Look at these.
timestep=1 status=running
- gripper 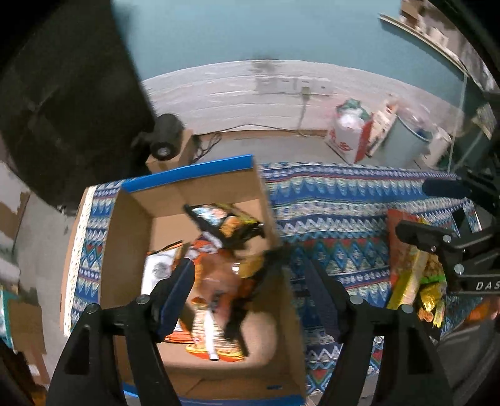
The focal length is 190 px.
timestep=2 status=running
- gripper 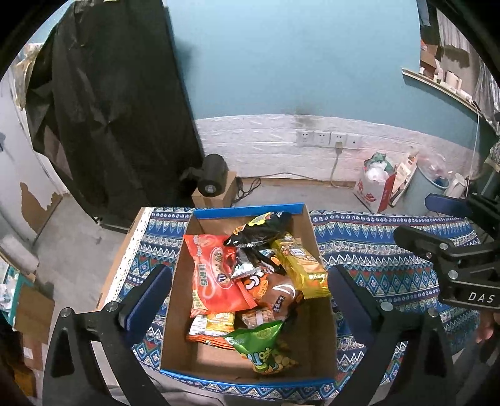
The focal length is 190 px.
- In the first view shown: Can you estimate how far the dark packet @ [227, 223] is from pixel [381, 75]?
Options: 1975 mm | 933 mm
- 933 mm
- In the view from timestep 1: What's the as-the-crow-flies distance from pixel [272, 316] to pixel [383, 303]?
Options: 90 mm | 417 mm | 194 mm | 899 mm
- 194 mm
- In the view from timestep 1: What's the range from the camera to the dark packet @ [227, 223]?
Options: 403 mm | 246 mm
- 246 mm
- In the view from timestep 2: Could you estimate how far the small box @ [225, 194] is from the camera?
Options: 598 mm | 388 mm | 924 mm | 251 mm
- 924 mm
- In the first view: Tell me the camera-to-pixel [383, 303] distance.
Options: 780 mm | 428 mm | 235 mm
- 235 mm
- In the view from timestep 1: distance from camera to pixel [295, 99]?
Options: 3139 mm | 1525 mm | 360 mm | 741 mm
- 741 mm
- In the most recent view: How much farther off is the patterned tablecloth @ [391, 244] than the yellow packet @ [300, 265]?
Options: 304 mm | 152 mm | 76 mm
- 152 mm
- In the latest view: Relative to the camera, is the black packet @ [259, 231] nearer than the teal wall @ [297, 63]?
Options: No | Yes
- Yes
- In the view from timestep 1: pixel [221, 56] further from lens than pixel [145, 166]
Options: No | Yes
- No
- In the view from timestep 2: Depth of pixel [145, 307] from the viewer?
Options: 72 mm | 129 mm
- 72 mm
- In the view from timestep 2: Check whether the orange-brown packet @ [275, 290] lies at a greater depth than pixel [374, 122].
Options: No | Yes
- No
